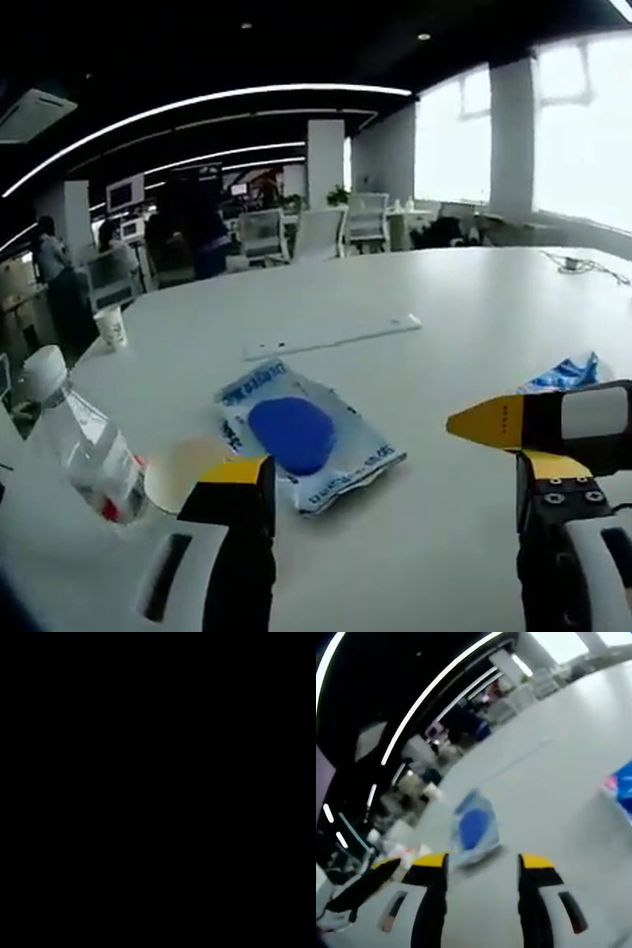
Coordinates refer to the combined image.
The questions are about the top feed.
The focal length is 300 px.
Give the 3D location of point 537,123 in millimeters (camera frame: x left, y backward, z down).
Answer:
(-1839, -1718, -1818)

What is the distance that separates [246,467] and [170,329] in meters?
0.591

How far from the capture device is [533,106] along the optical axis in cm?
168.0

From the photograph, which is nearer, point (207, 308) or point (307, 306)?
point (307, 306)

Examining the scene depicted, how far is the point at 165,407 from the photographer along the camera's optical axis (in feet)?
1.187

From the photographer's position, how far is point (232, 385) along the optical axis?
0.350m

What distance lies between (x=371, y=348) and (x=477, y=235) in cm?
259.8

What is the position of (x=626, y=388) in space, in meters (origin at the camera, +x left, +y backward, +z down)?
(-0.119, -0.066, 0.028)

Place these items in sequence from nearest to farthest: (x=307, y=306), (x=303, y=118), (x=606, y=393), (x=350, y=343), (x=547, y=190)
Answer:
(x=606, y=393), (x=350, y=343), (x=307, y=306), (x=547, y=190), (x=303, y=118)

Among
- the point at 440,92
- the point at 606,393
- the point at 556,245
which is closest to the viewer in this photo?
the point at 606,393

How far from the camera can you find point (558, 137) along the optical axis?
1555 millimetres

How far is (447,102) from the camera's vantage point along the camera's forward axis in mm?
2957

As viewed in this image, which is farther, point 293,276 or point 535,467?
point 293,276

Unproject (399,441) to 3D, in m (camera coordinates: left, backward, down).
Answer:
(-0.077, -0.264, 0.122)

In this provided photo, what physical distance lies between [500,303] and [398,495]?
500 mm

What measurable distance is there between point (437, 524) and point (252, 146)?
20.361 ft

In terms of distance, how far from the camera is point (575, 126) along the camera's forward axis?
1337 mm

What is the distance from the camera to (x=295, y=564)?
0.163 metres

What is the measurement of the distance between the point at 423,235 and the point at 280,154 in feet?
13.610

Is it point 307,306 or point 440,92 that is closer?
point 307,306

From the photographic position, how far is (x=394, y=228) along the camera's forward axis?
123.79 inches

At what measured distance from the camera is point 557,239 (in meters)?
1.706

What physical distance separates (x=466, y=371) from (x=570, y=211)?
8.001 ft
